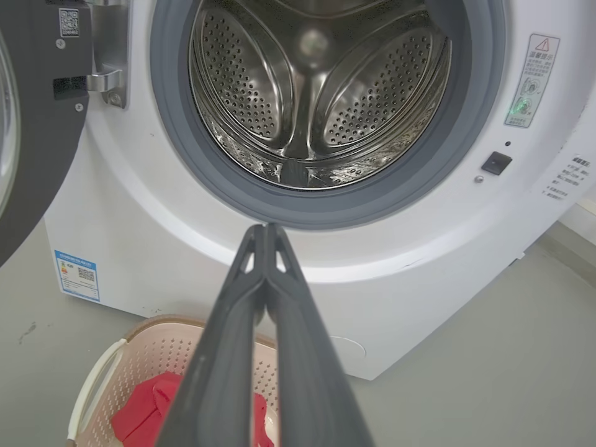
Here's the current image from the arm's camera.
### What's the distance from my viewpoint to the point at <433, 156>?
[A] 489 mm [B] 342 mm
[B] 342 mm

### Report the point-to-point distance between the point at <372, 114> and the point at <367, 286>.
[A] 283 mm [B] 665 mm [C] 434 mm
[C] 434 mm

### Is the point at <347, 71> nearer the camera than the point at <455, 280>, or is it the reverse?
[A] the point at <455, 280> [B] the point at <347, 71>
[A] the point at <455, 280>

